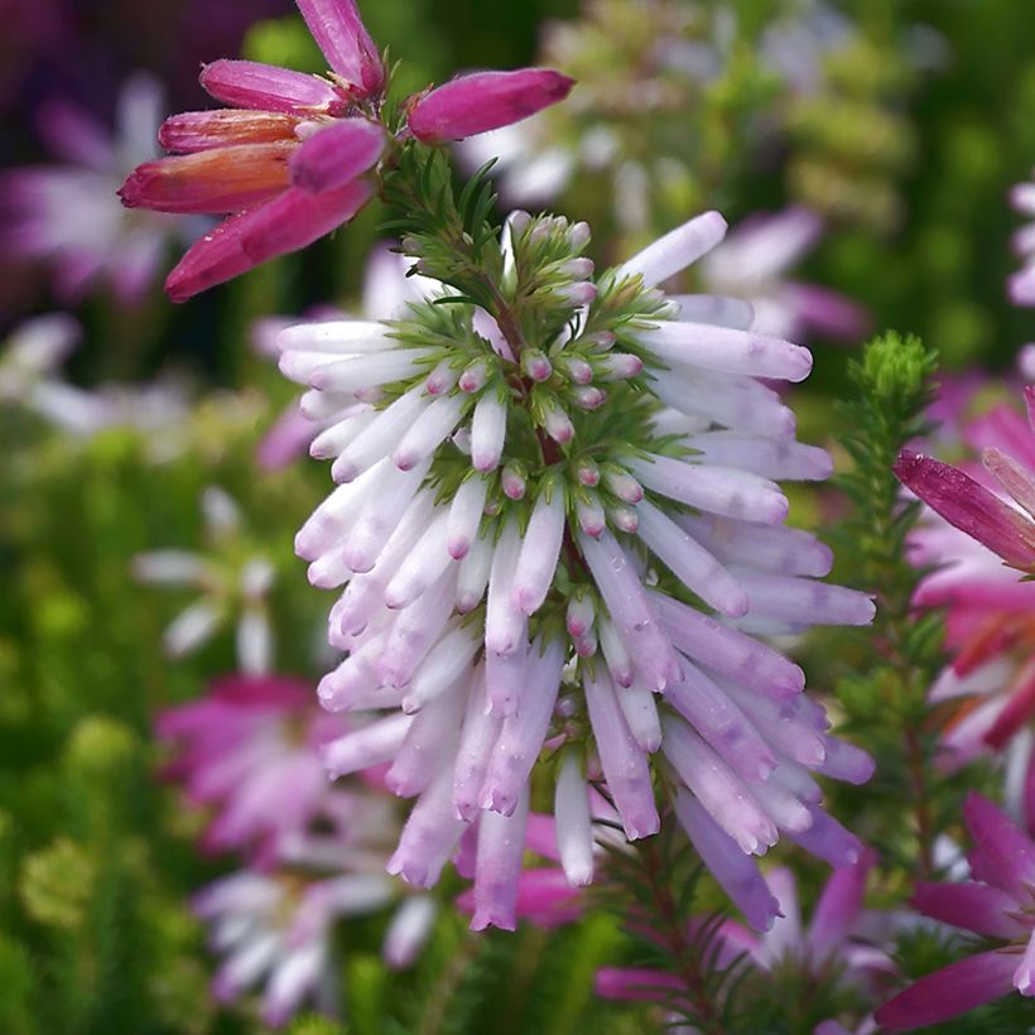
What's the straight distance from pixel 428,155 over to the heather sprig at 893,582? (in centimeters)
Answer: Looks like 8.4cm.
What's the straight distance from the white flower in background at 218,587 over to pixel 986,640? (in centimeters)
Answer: Looks like 17.6cm.
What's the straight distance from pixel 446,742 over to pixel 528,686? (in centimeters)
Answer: Looks like 1.5cm.
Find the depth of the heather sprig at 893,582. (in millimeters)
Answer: I'd estimate 252mm.
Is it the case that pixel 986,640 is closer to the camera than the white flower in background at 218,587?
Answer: Yep
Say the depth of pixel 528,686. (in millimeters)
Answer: Close to 213mm.
